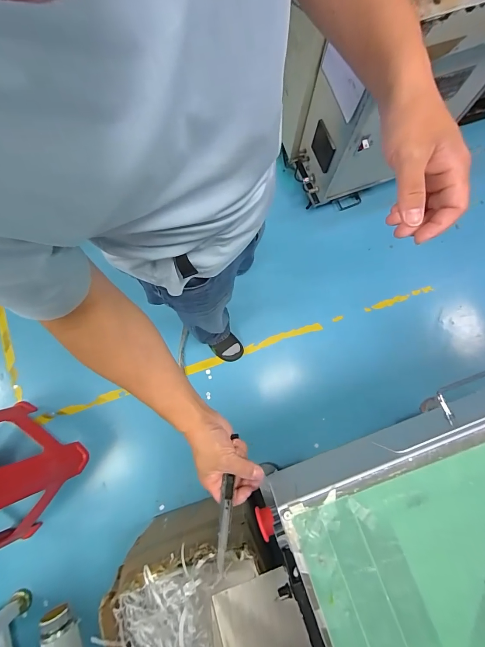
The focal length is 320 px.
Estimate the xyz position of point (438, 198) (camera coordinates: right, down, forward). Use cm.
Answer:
(18.0, -11.5, 29.3)

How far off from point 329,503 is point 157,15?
407mm

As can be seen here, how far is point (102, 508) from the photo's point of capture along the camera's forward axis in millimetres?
1219

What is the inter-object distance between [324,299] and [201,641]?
1341 millimetres

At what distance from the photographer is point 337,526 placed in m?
0.32

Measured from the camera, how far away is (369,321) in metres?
1.69

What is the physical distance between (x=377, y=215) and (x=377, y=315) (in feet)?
1.65

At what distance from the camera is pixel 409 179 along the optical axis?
0.27 meters

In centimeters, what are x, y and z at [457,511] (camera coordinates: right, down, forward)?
(21.9, 19.2, 32.6)

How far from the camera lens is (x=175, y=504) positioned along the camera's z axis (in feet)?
4.13

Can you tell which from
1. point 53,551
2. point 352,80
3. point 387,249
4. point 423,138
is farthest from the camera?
point 387,249

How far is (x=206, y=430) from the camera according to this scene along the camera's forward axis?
0.43 metres

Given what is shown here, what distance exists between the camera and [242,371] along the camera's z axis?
181.7cm

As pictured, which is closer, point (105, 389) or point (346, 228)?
point (105, 389)

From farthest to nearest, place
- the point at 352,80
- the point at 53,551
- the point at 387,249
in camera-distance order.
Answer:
the point at 387,249
the point at 53,551
the point at 352,80

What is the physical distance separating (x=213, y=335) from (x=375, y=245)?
0.94m

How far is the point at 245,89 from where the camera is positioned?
262mm

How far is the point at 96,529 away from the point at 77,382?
0.56m

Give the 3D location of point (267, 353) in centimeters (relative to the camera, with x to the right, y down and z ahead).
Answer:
(14.6, 17.2, 185.4)

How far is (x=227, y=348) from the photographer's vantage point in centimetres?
132.7

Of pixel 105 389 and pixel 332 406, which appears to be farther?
pixel 332 406

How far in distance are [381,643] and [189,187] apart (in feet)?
1.56
